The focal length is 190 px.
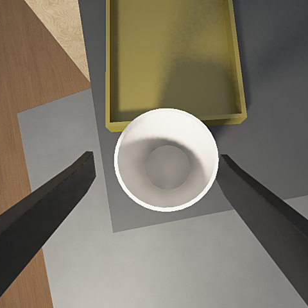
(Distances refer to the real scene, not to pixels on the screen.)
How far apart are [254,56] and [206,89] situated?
84mm

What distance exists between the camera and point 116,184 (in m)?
0.259

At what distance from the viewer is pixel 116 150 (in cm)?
17.5

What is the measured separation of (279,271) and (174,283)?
0.411ft

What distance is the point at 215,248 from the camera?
238 mm

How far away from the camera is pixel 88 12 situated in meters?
0.310

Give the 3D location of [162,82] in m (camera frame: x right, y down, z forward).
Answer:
(0.012, -0.102, 0.274)

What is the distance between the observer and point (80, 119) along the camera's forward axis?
0.931 feet

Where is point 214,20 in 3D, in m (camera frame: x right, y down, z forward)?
(0.089, -0.196, 0.282)

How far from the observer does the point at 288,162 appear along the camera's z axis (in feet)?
0.797

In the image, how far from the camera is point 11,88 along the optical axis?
47.69 inches

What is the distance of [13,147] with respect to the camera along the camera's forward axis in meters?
1.144

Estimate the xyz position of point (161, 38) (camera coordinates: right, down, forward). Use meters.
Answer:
(0.012, -0.171, 0.286)

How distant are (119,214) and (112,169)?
0.060 meters

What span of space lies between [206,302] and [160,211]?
4.62 inches

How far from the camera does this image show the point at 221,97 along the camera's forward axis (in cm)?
26.2

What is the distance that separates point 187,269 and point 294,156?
0.645ft
